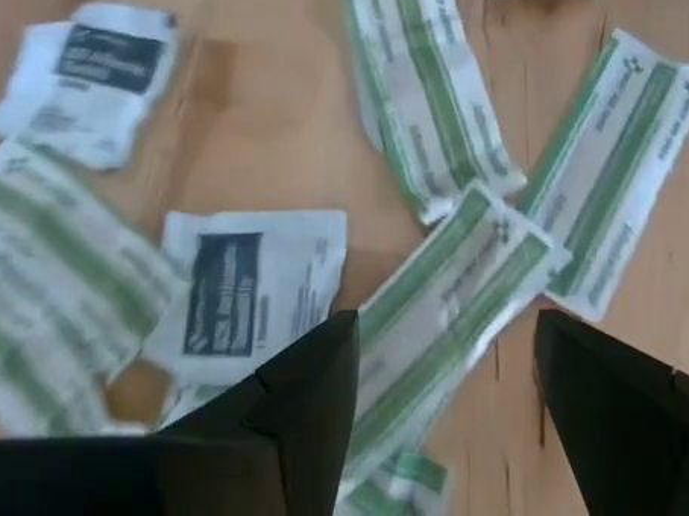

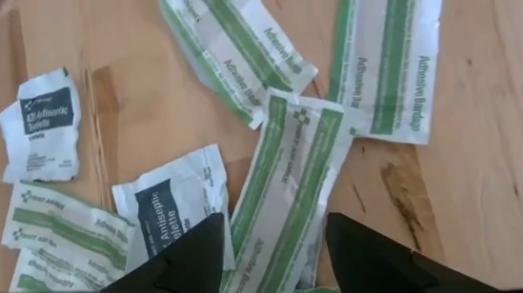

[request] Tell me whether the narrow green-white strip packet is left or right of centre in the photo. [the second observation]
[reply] Right
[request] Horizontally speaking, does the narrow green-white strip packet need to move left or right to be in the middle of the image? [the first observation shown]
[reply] Left
